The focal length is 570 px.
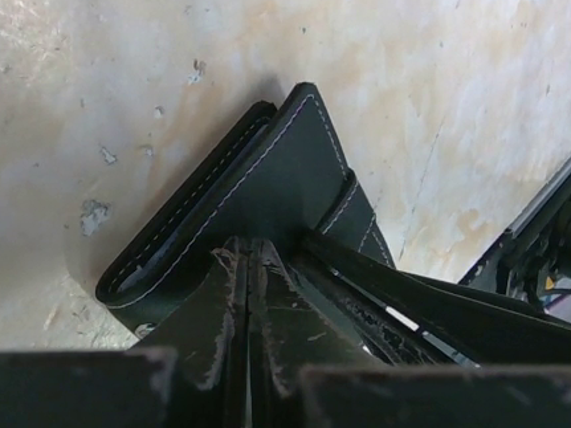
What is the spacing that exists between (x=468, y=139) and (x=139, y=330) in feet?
0.659

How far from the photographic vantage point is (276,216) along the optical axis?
0.164m

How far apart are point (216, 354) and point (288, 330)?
1.6cm

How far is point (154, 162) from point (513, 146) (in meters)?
0.264

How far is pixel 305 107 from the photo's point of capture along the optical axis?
15.8 cm

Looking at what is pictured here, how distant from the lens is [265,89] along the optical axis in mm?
162

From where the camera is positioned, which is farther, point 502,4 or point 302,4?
point 502,4

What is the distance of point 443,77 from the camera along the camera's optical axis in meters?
0.245

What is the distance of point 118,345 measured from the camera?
15.2 centimetres

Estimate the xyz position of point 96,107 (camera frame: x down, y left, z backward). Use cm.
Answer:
(-2.3, 4.2, -12.2)

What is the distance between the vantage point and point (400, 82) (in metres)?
0.219

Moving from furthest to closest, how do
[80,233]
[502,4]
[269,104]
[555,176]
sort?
[555,176], [502,4], [269,104], [80,233]

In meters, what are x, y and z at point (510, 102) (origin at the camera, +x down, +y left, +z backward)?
(-0.061, -0.122, -0.316)

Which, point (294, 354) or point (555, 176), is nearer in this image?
point (294, 354)

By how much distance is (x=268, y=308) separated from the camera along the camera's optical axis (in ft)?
0.331

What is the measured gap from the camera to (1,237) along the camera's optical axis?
0.115 metres

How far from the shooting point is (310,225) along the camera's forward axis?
17.6 centimetres

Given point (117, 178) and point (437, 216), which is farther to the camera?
point (437, 216)

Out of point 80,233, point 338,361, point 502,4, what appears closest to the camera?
point 338,361

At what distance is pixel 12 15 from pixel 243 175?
0.068 m

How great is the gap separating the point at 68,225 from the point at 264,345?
6.5 cm

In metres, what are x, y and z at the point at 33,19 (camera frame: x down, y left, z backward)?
(-0.037, 0.048, -0.105)
